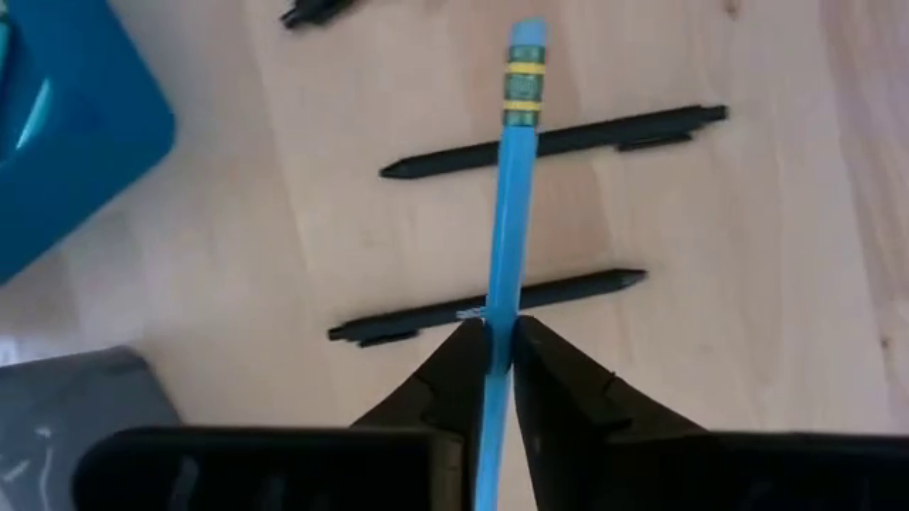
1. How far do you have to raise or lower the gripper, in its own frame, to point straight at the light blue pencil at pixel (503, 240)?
0.026 m up
